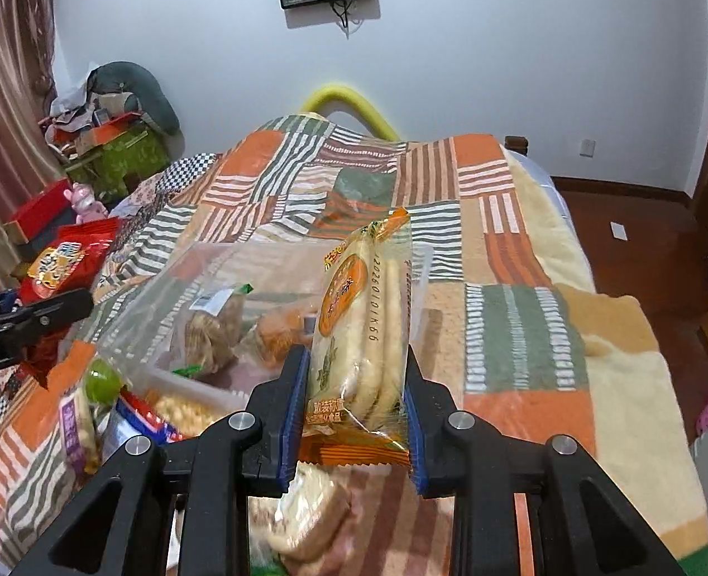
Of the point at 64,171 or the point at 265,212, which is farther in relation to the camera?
the point at 64,171

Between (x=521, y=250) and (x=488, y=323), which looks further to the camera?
(x=521, y=250)

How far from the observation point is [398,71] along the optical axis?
4.235 ft

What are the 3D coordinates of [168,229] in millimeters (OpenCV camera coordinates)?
(-379, -117, 629)

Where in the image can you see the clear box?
(268, 294)

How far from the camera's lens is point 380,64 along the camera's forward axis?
127.6 centimetres

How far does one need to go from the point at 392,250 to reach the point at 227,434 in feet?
0.272

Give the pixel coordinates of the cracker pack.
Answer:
(363, 327)

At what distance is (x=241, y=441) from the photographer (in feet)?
0.229

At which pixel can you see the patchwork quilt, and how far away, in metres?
[474, 193], 0.555 metres

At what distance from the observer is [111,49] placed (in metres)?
1.203

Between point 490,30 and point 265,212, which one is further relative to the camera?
point 490,30

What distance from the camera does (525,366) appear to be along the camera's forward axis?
0.232m

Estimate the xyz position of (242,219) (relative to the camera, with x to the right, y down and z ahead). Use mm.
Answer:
(-210, -129, 620)

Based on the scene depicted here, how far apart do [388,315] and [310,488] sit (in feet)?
0.401

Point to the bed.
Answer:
(525, 260)

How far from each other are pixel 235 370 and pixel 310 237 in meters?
0.308

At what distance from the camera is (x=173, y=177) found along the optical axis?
1023mm

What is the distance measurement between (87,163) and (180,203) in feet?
3.742

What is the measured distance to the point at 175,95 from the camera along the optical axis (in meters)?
1.426

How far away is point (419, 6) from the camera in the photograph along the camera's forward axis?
1062mm

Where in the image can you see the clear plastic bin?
(223, 305)
